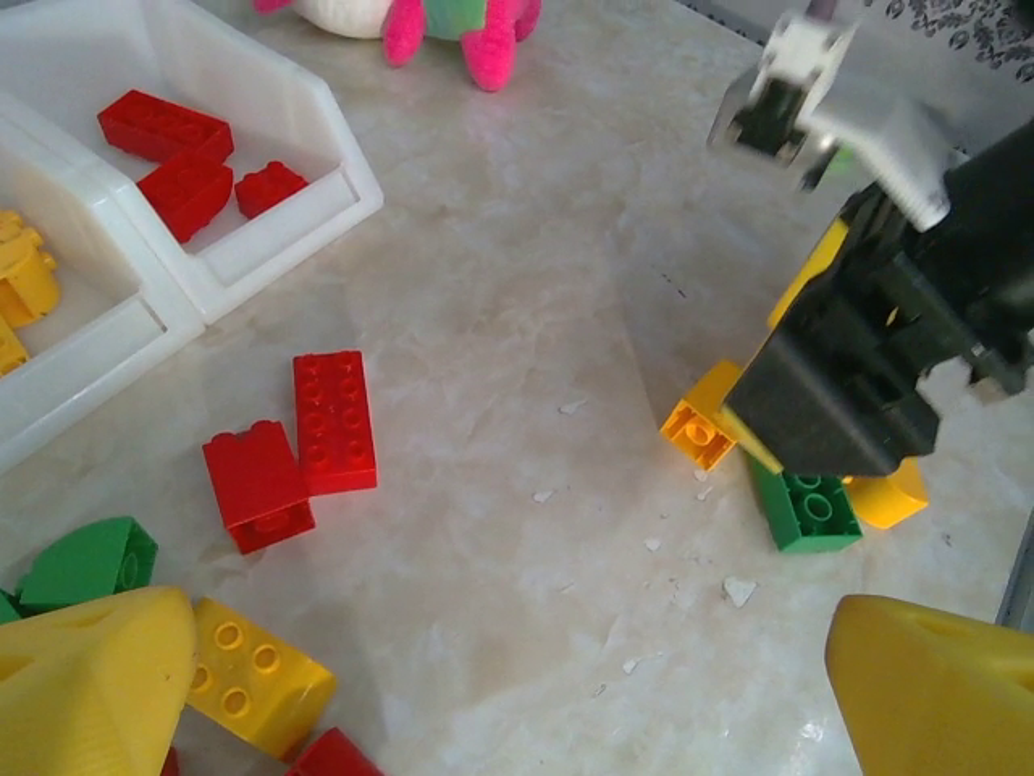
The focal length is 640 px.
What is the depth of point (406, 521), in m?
0.280
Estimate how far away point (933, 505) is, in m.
0.323
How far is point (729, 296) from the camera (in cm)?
38.6
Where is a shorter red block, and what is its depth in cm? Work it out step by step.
Pixel: (260, 489)
Opposite edges: (242, 433), (277, 543)
Size in pixels = sqrt((277 - 242)**2 + (543 - 433)**2) = 115 px
True size ~ 4.8 cm
Depth = focal length * true size / size in pixels = 640 * 4.8 / 115 = 26.7 cm
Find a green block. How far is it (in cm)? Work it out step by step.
Pixel: (810, 513)
Opposite edges: (766, 512), (841, 487)
Size in pixels = sqrt((841 - 766)**2 + (512 - 487)**2) = 79 px
True size ~ 3.7 cm
Depth = focal length * true size / size in pixels = 640 * 3.7 / 79 = 30.0 cm
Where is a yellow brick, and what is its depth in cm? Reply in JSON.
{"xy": [256, 686], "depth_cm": 21.8}
